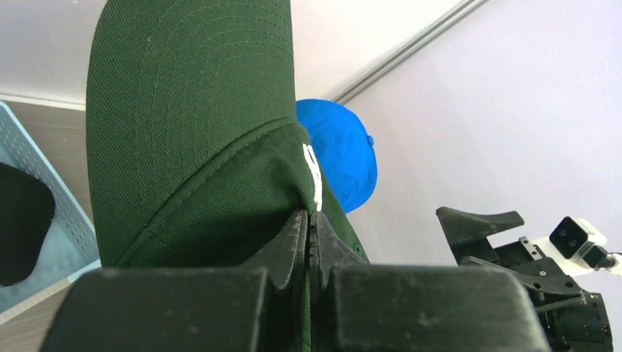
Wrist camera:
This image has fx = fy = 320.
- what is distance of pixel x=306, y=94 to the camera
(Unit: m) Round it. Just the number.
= 0.94
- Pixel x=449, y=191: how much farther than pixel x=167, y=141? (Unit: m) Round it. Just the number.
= 0.72
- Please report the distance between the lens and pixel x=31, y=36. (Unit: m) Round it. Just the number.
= 0.48
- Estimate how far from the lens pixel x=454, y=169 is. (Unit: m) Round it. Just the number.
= 0.82
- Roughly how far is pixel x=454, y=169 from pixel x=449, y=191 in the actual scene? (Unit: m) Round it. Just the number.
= 0.06
